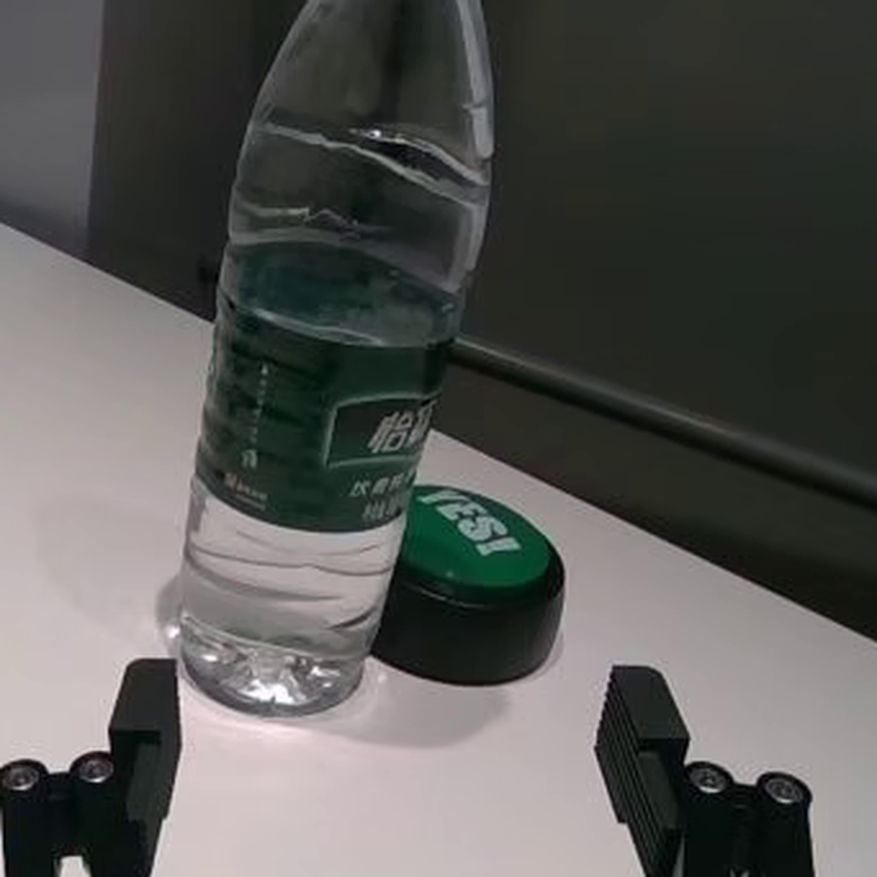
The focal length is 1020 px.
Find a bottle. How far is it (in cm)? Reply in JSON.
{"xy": [361, 194], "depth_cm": 22.8}
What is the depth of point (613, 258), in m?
0.88
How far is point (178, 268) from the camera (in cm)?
77.5
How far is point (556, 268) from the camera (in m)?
0.91
